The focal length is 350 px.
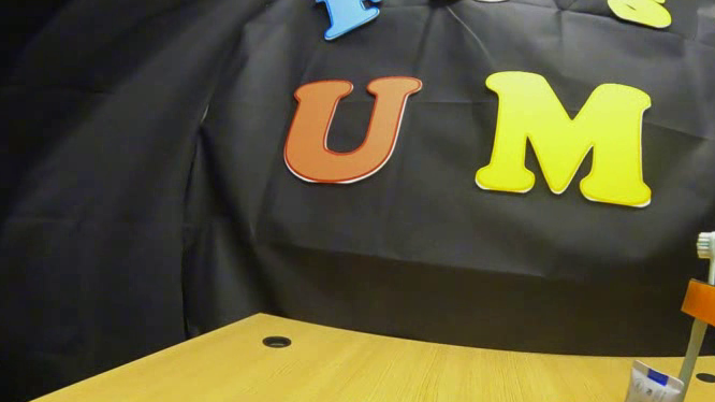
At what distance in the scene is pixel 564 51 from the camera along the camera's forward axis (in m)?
0.569

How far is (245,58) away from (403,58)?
385mm

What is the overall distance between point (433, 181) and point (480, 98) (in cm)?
21.1

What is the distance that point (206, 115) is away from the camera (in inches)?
28.47

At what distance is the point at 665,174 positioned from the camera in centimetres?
45.7

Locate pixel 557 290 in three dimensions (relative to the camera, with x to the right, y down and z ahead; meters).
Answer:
(0.350, 0.173, 0.508)

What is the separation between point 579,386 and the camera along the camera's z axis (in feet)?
1.113

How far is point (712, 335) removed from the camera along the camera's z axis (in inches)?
14.35

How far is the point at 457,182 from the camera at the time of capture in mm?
604

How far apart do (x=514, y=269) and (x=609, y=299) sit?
0.197 metres

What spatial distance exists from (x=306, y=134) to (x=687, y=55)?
2.922ft

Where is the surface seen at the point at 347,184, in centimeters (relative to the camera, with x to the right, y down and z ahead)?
(-2.1, -3.7, 67.2)

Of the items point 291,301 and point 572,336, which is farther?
point 291,301

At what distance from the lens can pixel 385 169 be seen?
65.4 cm

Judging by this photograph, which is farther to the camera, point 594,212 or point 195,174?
point 195,174

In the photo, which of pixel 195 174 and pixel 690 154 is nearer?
pixel 690 154

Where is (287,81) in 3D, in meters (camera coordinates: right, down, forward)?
(-0.185, -0.324, 0.767)

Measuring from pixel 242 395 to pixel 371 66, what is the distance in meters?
0.715

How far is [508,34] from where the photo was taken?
62.2cm

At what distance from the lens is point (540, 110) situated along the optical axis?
56.8 cm

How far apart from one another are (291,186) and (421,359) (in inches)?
17.84
